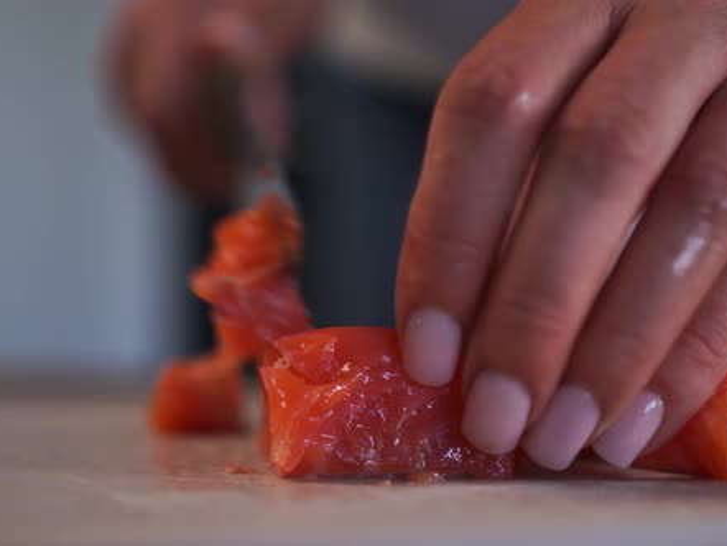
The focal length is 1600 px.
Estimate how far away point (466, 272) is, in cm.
28.2
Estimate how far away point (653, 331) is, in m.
0.276
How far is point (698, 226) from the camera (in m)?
0.275
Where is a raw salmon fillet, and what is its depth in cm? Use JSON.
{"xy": [362, 410], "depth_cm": 30.2}
